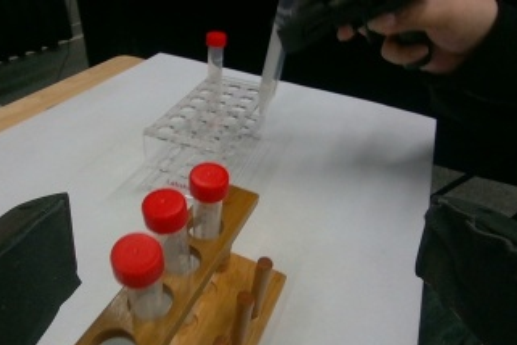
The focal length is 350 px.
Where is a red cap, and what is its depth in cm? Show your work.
Location: (137, 263)
Edge pixels: (137, 232), (137, 287)
Span in pixels = 287 - 232 = 55 px
Physical span ≈ 2.2 cm
Depth = focal length × physical span / span in pixels = 350 × 2.2 / 55 = 14.0 cm
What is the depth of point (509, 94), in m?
0.32
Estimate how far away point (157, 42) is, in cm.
143.1
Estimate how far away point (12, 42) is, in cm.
213.9
